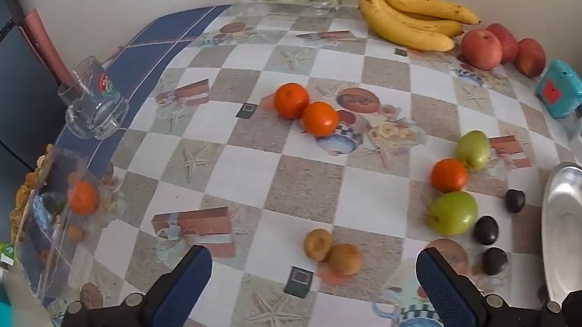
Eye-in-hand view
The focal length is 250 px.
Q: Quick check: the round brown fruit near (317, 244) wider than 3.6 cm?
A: no
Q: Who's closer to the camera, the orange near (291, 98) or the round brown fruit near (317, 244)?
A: the round brown fruit
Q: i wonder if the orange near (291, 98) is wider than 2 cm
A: yes
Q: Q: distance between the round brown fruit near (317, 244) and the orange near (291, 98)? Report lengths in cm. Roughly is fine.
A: approximately 15 cm
